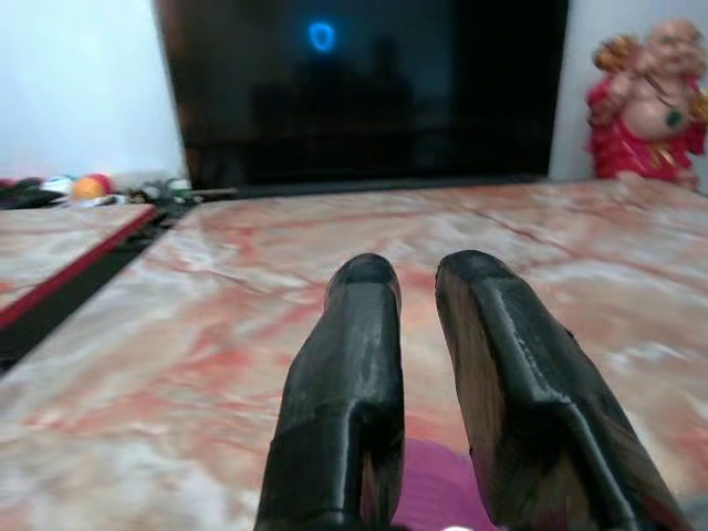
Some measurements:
Operator: Tell me the distance from the viewpoint to the surface at (334, 283).
Robot: 8.9 cm.
Operator: is the surface at (222, 513) nearer to camera compared to the surface at (108, 440)
Robot: Yes.
Operator: depth from camera for the surface at (642, 68)
Robot: 111.8 cm.
Operator: distance camera the surface at (318, 211)
Robot: 79.5 cm.
Operator: Which of the surface at (256, 219) and the surface at (613, 96) is at the front, depth-wise?
Robot: The surface at (256, 219).
